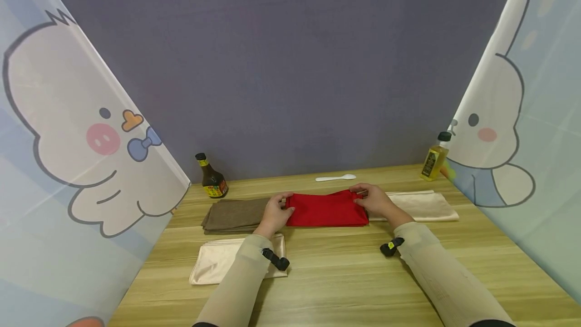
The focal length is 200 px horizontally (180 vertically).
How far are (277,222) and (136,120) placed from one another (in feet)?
1.756

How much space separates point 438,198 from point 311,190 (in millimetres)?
401

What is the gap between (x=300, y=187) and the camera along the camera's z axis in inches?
29.02

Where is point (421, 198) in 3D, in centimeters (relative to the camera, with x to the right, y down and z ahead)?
(41.3, 12.4, 65.3)

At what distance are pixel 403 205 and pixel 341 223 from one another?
20.8 centimetres

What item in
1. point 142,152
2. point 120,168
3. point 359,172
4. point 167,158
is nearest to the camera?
point 120,168

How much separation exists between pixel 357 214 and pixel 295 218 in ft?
0.624

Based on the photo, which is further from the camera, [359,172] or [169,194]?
[359,172]

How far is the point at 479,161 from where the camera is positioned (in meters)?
0.604

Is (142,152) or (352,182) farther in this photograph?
(352,182)

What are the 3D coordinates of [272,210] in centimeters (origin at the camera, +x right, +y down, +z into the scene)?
(-5.4, 14.4, 56.3)

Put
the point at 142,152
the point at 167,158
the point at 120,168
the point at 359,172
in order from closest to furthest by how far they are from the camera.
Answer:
the point at 120,168 < the point at 142,152 < the point at 167,158 < the point at 359,172

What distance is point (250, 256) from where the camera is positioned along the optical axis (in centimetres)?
47.4

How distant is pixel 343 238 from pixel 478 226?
0.366 meters

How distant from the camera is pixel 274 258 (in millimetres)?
500

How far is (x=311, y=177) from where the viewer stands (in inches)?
32.31

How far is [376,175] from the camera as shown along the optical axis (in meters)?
0.792

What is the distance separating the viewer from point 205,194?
82.1cm

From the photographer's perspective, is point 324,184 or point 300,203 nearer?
point 300,203

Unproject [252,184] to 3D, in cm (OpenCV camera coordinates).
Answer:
(-16.2, 9.2, 82.6)

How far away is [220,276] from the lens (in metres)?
0.526

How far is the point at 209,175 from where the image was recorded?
731 mm

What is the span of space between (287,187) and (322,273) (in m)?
0.335
